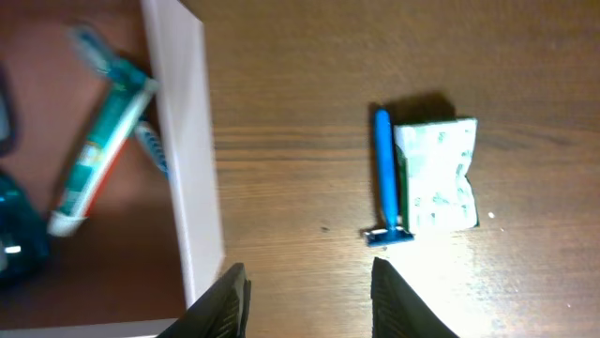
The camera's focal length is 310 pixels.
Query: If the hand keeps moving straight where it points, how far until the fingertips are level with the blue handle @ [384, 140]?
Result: 152 mm
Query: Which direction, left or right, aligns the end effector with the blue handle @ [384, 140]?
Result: right
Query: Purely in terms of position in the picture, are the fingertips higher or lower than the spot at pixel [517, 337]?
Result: higher
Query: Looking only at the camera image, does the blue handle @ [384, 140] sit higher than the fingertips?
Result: yes
